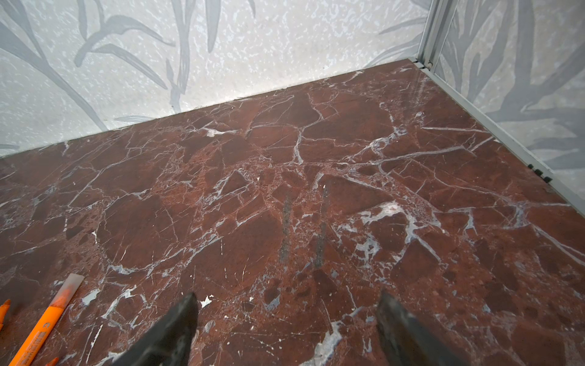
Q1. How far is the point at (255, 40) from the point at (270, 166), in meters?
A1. Roughly 0.280 meters.

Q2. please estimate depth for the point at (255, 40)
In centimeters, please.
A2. Roughly 43.4 centimeters.

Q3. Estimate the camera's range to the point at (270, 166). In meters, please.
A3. Roughly 0.333 meters.

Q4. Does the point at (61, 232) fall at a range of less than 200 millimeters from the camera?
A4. No.

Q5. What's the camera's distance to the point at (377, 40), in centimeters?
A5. Roughly 45.4 centimeters.

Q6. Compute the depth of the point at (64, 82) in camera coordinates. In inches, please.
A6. Roughly 17.9 inches.

